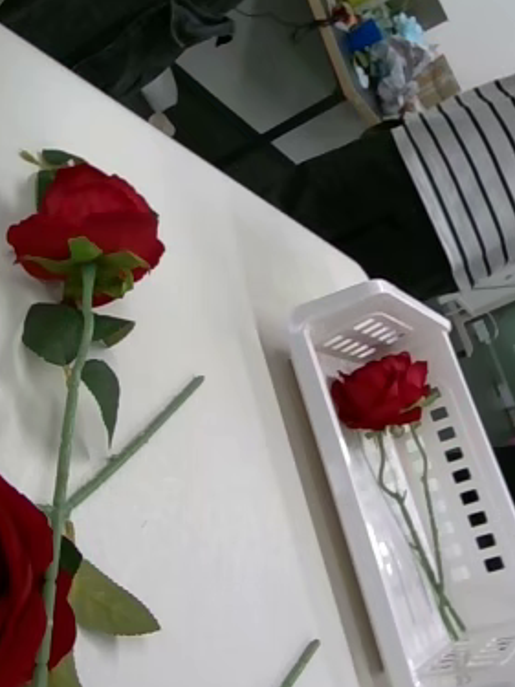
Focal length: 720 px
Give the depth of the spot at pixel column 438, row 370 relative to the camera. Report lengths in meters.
Estimated at 0.877 meters.
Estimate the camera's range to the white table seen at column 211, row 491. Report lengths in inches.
About 20.5 inches from the camera.
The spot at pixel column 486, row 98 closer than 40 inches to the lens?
nope
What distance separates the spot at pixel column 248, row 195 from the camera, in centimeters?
Roughly 81.4 centimeters.
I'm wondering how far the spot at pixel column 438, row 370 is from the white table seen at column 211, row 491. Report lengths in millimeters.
Approximately 442 millimeters.
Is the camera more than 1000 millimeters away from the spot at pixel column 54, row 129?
nope
